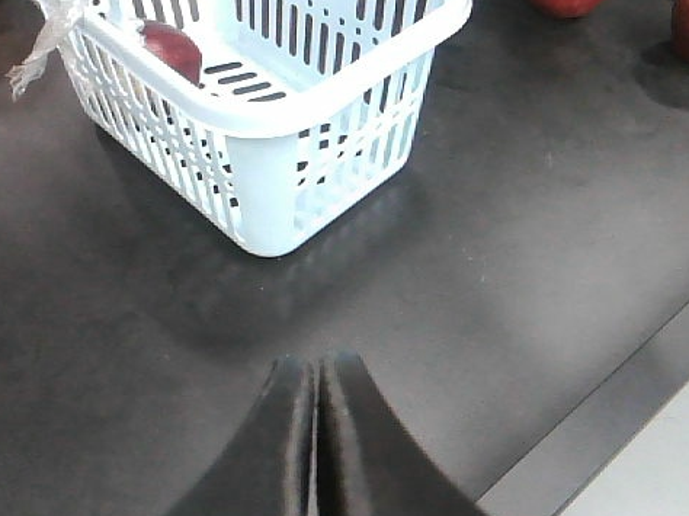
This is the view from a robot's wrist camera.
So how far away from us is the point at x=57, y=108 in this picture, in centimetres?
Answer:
54.9 centimetres.
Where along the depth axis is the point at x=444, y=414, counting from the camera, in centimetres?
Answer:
40.9 centimetres.
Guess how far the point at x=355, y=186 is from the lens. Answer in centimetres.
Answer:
47.4 centimetres.
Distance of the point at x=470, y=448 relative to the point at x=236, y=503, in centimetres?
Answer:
34.1 centimetres.
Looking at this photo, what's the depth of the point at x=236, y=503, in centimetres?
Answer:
7.5 centimetres.
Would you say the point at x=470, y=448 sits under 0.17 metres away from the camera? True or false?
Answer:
False.
